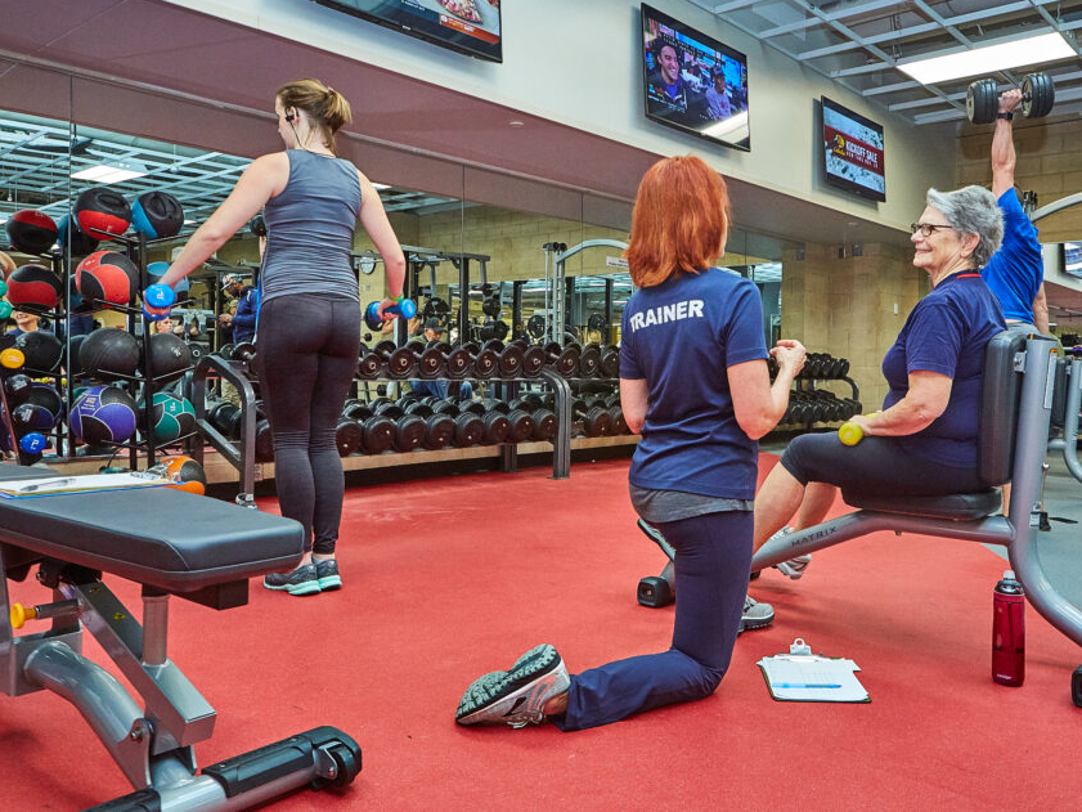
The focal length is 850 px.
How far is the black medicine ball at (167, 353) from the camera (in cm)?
349.4
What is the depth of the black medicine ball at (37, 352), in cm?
338.3
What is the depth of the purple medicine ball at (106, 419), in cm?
328.9
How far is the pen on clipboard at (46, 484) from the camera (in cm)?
131.7
